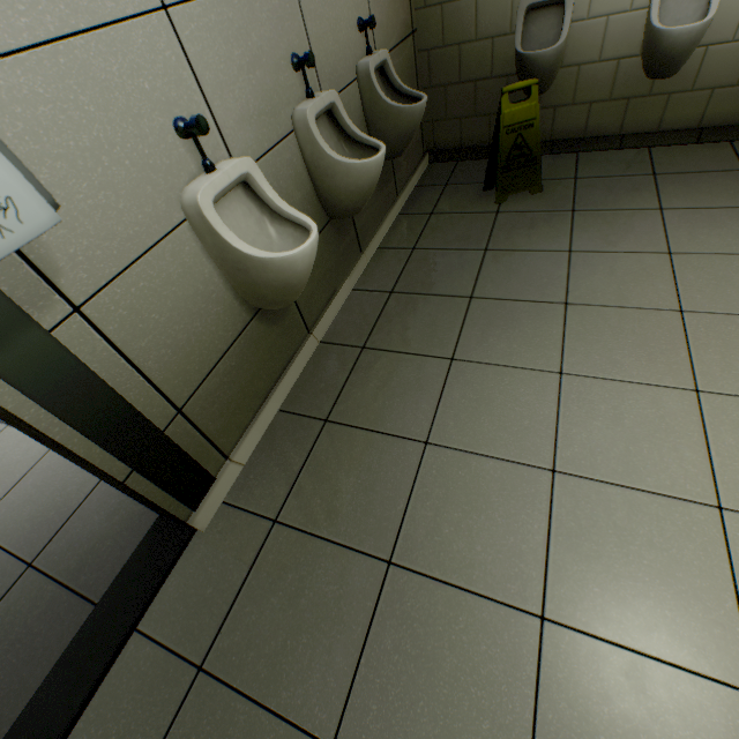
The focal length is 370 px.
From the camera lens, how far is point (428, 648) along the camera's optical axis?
1140mm

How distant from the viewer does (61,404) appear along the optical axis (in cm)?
101

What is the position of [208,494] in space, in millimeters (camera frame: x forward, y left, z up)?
(1542, 672, -523)

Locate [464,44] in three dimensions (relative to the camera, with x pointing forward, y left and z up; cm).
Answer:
(287, -74, 252)

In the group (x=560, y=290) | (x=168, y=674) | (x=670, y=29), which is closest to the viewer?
(x=168, y=674)

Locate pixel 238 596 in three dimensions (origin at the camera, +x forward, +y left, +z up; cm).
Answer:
(135, 48, -83)

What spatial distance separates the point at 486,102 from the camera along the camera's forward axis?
3094 millimetres

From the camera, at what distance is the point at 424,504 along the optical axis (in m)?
1.43

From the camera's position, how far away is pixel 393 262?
2.59 metres

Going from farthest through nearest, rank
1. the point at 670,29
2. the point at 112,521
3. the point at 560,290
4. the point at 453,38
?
the point at 453,38, the point at 670,29, the point at 560,290, the point at 112,521

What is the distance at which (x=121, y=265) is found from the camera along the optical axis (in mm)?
1108

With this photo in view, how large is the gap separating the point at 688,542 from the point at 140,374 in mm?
1852

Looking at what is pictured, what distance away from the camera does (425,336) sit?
6.69ft

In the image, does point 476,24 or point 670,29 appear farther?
point 476,24

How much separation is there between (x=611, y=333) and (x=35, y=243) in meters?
2.19

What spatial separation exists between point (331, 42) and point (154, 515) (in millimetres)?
2483

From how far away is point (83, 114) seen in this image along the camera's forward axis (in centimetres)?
97

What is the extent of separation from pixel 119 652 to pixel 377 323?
1806mm

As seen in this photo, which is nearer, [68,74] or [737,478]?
[68,74]

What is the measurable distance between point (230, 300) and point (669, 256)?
92.0 inches

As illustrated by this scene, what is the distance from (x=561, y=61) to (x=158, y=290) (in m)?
3.31

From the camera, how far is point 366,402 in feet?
5.98

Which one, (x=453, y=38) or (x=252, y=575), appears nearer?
(x=252, y=575)
